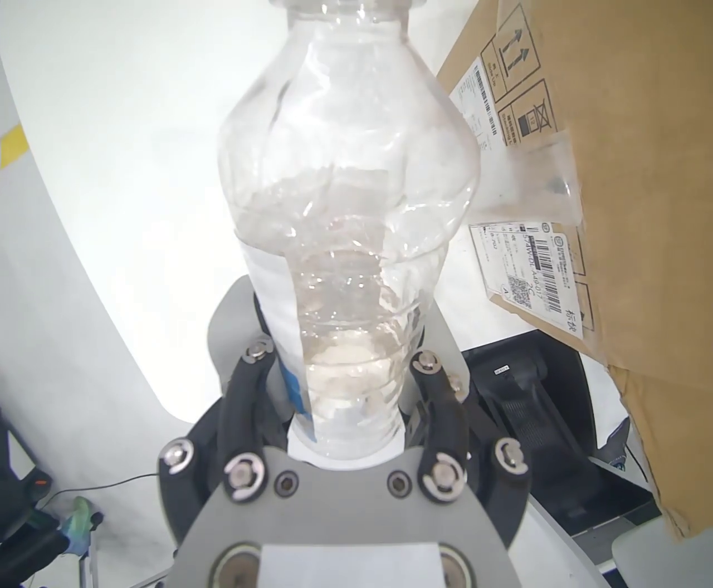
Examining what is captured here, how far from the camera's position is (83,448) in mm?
1136

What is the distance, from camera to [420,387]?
3.39 inches

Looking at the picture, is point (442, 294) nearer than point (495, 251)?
No

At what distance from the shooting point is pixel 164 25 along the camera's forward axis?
0.242 metres

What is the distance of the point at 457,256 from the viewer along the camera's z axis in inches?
11.92

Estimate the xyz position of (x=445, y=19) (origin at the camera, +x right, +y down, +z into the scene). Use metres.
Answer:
(0.095, -0.270, 0.239)

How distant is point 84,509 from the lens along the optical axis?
1185 mm

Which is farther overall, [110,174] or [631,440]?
[631,440]

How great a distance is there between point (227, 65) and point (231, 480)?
1.146 feet

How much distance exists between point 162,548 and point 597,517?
1.942 m

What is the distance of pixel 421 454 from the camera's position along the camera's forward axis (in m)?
0.064

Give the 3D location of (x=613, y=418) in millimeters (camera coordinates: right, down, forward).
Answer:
(720, 330, 664)

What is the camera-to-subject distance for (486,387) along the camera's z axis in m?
0.739

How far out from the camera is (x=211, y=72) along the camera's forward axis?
25.5 cm

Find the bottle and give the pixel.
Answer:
(345, 166)

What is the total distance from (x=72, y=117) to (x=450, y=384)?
1.467 ft

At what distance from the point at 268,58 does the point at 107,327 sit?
46.26 inches

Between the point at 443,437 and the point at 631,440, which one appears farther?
the point at 631,440
